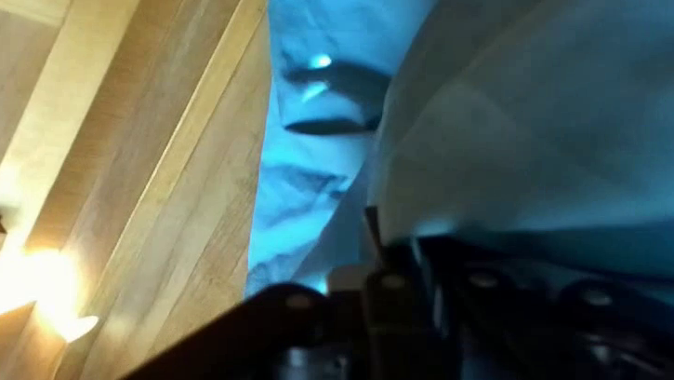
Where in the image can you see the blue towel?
[631, 81]

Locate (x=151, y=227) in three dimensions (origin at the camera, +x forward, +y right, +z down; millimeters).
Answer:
(386, -107, 22)

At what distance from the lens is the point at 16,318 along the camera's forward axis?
404 mm

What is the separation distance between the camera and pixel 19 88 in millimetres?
177

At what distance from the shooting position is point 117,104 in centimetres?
37.9

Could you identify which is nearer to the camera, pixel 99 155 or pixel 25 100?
pixel 25 100

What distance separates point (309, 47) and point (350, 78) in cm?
2.3

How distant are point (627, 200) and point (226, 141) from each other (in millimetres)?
248

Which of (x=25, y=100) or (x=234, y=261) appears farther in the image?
(x=234, y=261)

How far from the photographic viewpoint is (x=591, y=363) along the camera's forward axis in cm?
10.0

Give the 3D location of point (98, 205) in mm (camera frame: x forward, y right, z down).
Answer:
(398, -143, 9)

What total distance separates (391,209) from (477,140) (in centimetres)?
2.5

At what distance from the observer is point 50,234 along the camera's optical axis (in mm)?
403

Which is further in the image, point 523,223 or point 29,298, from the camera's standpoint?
point 29,298

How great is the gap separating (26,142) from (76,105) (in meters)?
0.017

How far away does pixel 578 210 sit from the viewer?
0.148m

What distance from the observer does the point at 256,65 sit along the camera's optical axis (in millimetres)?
356

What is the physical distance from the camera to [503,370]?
0.107 m
